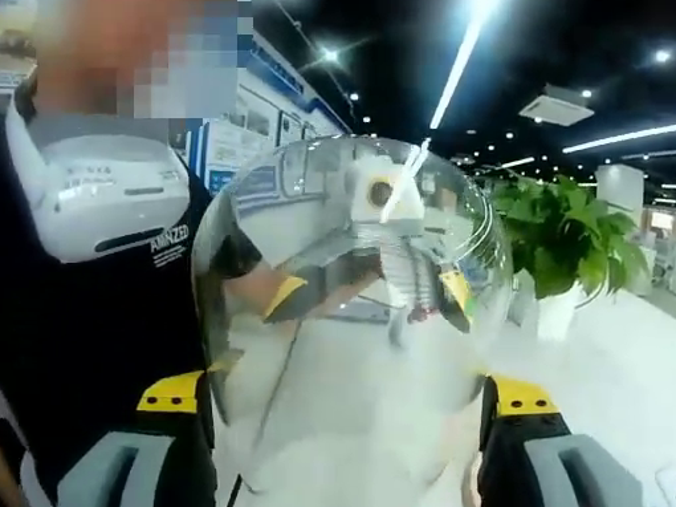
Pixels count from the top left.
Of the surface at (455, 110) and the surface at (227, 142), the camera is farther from the surface at (455, 110).
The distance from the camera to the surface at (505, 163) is 15.3 feet.
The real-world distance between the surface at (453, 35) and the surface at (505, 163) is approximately 11.3 feet.
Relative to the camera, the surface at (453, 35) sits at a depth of 6.6 feet.
